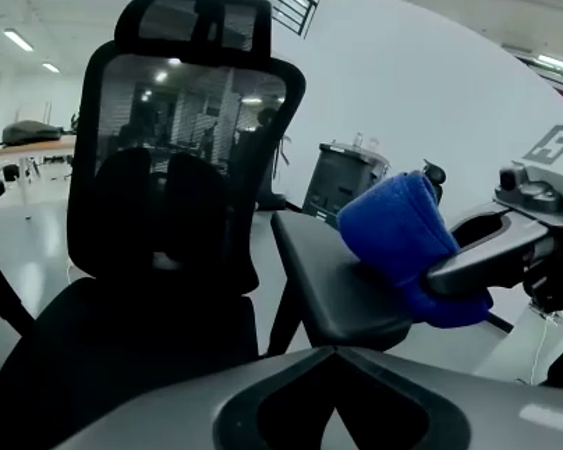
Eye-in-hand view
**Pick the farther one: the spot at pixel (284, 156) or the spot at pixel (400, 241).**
spot at pixel (284, 156)

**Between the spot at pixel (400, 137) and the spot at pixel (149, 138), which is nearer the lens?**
spot at pixel (149, 138)

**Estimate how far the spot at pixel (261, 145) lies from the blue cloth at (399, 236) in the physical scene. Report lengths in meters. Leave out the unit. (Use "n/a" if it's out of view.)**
0.385

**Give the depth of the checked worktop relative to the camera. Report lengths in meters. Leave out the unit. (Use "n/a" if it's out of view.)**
n/a

